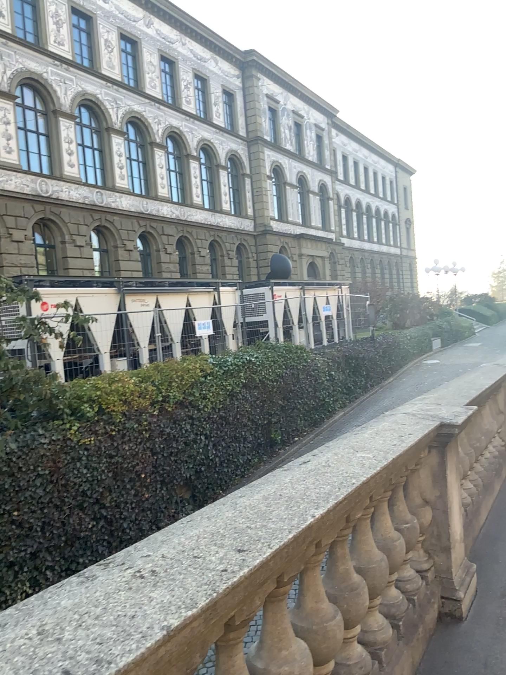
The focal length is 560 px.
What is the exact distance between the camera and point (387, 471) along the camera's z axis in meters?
2.49

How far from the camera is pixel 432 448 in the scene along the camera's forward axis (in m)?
2.91

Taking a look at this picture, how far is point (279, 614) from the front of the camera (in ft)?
5.29

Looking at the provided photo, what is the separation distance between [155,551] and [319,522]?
0.50m

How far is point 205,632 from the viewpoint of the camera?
1.16m

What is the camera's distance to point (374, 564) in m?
2.26

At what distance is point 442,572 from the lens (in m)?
2.97

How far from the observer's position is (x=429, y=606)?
8.71 ft

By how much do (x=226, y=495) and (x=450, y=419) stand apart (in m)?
1.69

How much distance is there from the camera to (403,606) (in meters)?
2.48

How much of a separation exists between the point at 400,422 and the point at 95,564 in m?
1.87

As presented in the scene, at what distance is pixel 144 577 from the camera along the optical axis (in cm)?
111

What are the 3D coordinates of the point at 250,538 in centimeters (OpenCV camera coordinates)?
(0, 49, 134)

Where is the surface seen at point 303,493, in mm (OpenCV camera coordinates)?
(151, 479, 1649)

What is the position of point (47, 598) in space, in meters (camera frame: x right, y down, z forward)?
(-0.37, 0.49, 1.02)
